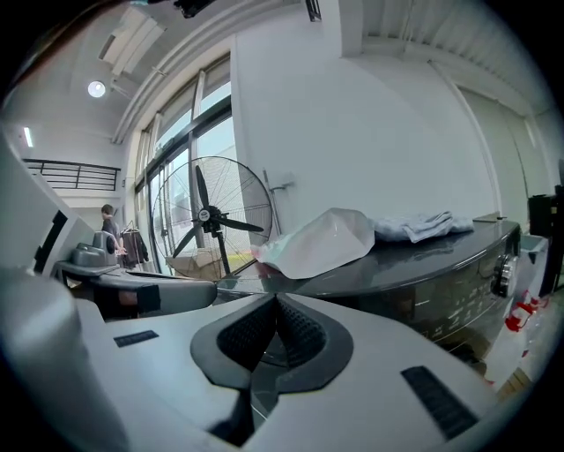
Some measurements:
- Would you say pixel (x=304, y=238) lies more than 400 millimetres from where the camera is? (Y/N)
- N
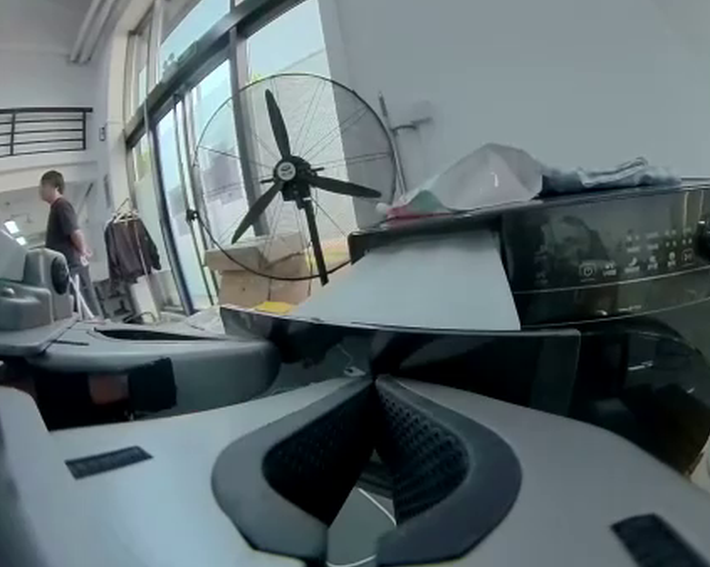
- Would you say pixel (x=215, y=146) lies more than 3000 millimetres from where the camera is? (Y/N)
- N
